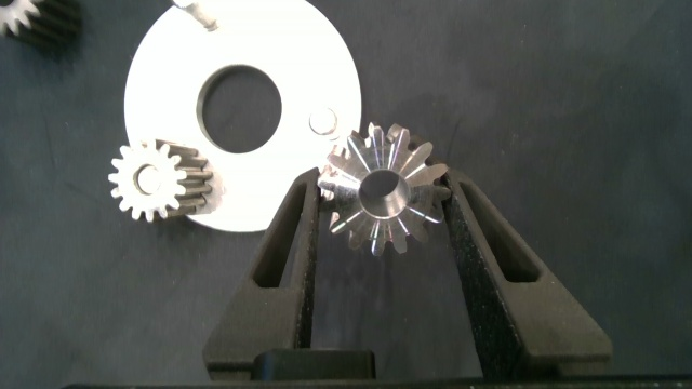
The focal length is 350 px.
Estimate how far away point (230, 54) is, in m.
0.197
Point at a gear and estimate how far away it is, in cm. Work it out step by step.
Position in the image: (159, 178)
Endpoints: (153, 140), (167, 217)
Apparent size = √((167 - 153)² + (217 - 140)²) = 78 px
Actual size ≈ 3.9 cm
Distance = focal length × actual size / apparent size = 350 × 3.9 / 78 = 17.5 cm
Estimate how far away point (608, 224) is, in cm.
18.6
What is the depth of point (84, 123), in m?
0.215
